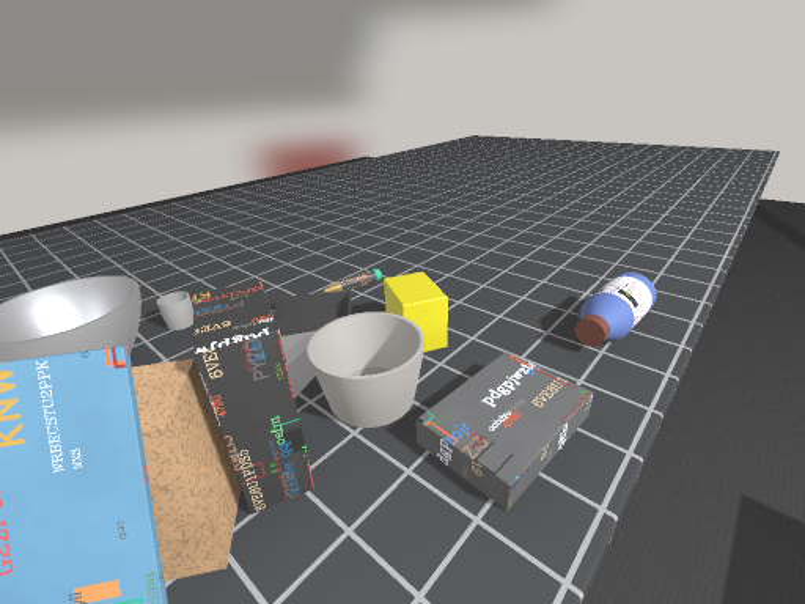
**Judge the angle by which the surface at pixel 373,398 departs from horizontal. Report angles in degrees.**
80°

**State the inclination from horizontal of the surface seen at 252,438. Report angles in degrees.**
90°

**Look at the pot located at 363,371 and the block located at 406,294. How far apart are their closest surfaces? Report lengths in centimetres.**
1.7 cm

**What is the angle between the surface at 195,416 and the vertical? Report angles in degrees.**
0°

